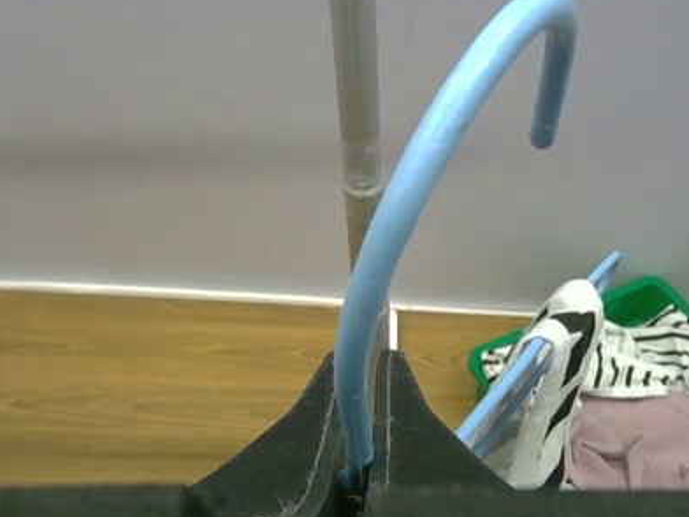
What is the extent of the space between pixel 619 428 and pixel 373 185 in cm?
39.5

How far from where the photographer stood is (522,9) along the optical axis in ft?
0.300

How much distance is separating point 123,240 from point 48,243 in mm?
85

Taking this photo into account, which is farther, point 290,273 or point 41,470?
point 290,273

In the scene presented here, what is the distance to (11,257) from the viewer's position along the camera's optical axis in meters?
0.787

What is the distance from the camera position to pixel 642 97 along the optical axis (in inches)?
22.63

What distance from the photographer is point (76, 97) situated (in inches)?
24.79

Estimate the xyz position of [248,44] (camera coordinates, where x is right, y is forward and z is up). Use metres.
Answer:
(-0.078, 0.576, 0.175)

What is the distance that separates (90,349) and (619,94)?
58.0cm

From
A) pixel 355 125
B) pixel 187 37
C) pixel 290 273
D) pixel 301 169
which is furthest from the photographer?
pixel 290 273

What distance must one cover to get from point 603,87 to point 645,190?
0.426 feet

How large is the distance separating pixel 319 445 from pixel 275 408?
2.019 ft

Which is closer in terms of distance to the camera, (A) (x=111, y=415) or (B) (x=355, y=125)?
(B) (x=355, y=125)

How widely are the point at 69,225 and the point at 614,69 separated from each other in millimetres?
558

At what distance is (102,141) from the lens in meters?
0.661

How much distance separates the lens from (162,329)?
2.496ft

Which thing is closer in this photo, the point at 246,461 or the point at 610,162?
the point at 246,461

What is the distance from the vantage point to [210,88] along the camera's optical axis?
61.1cm

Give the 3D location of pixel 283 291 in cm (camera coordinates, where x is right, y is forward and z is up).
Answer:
(-6.8, 79.2, -3.7)

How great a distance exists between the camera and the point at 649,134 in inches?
23.62

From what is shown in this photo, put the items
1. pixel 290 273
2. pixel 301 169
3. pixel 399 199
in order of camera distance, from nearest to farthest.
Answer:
pixel 399 199 → pixel 301 169 → pixel 290 273

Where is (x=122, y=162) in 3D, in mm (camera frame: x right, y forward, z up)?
(-211, 678, 91)

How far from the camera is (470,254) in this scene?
725 millimetres
